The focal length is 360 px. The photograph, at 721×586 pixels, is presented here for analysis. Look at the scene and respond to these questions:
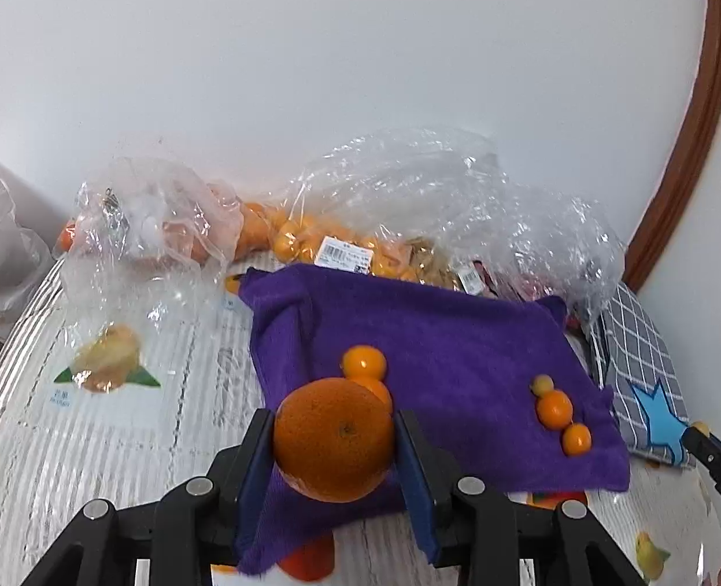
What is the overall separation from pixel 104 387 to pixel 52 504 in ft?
0.322

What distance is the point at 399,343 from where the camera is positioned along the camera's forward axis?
1.101 feet

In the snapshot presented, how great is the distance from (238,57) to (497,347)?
449mm

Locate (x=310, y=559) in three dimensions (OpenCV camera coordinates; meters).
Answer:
(-0.027, 0.155, 0.165)

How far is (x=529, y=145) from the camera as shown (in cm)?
46.4

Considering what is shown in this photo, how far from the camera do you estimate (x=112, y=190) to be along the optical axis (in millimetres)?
264

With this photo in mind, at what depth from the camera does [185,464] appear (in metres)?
0.186

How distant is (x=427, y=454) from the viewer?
88 mm

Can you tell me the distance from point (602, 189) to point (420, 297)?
466mm

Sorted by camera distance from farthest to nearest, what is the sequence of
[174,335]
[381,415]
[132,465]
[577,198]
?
[577,198] → [174,335] → [132,465] → [381,415]

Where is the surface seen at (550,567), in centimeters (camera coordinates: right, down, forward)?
(4.4, 5.9, 5.3)

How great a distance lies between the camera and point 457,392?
12.04 inches

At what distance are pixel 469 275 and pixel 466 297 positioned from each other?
4.7cm

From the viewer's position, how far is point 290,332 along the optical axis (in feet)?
0.851

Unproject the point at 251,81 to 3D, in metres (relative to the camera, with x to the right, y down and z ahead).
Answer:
(-0.121, -0.254, 0.353)

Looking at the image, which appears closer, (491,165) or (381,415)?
(381,415)

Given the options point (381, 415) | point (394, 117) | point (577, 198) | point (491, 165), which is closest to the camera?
point (381, 415)

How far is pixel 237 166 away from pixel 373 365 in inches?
12.05

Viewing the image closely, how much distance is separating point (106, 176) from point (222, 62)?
189 mm

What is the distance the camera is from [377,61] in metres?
0.366

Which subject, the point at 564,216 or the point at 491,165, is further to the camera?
the point at 491,165

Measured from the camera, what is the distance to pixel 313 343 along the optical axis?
11.80 inches

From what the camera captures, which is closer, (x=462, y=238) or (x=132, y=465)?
(x=132, y=465)
